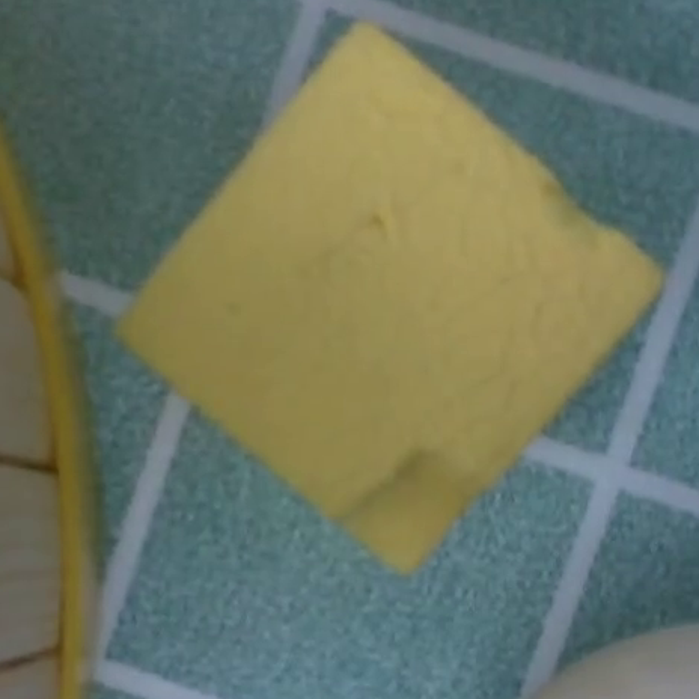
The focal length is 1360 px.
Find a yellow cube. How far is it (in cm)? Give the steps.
Pixel: (387, 285)
Edge pixels: (232, 172), (543, 430)
Size in the image = sqrt((543 - 232)^2 + (430 - 172)^2) = 404 px
True size: about 3.7 cm
Depth = focal length * true size / size in the image = 1360 * 3.7 / 404 = 12.5 cm
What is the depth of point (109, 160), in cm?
16.0
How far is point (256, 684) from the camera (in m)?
0.161
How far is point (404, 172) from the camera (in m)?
0.124
